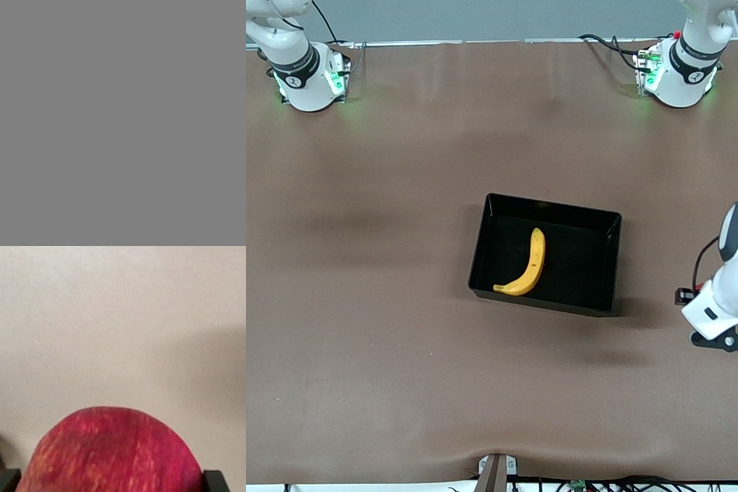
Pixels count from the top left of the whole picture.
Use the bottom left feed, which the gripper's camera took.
What is the distance between the camera and point (1,437)? Roughly is fine. Spell it out. thirty-four centimetres
What is the distance between the camera and point (223,437)? Roughly is fine. Spell it out. thirty centimetres
What is the distance between the camera and point (197,379)? Roughly is fine. Spell it out. twenty-nine centimetres
What is the distance between the camera and point (204,485)? Roughly is fine. Spell it out. fifteen centimetres
What is the distance between the camera and point (239,437)? Roughly is fine. Spell it out. thirty centimetres
What is the distance between the camera and point (6,399)? Roughly is fine. Spell it out. thirty-three centimetres
